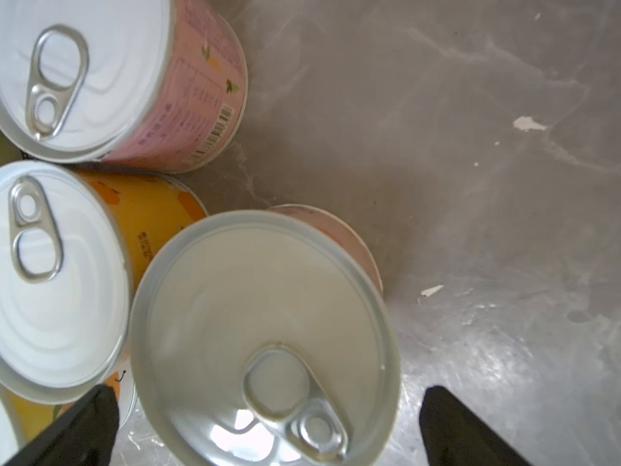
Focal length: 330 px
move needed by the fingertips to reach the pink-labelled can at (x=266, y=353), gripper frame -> The move is 0 millimeters to the right, 18 millimeters up and 1 millimeter forward.
